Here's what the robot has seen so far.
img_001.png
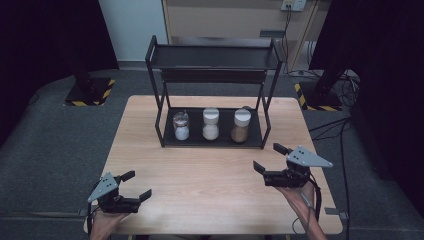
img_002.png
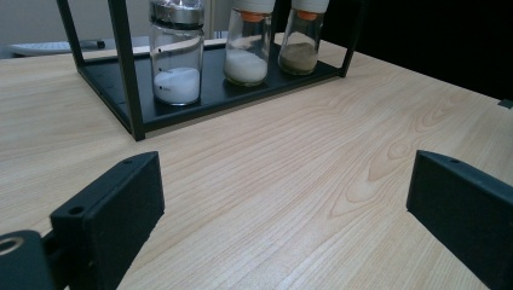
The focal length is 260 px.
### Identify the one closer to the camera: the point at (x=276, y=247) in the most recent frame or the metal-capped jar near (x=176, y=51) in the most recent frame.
point at (x=276, y=247) in the most recent frame

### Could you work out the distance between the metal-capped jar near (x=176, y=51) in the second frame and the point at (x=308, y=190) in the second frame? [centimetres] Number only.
19.5

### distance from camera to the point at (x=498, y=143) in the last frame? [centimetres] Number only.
35.8

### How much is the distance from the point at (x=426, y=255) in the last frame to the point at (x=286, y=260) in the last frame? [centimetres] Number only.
10.8

